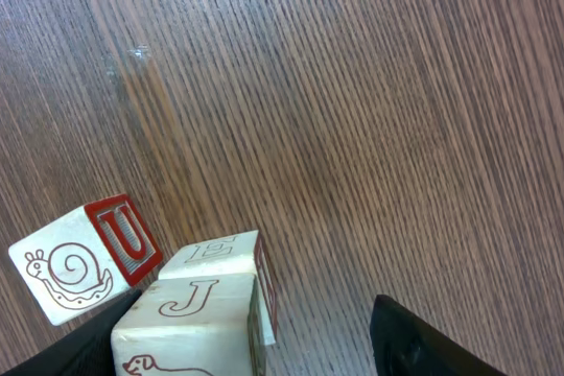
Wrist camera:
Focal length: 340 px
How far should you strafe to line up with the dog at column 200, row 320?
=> Left 12 millimetres
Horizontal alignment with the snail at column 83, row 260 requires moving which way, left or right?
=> Left
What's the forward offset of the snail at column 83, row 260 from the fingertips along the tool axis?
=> 13 millimetres
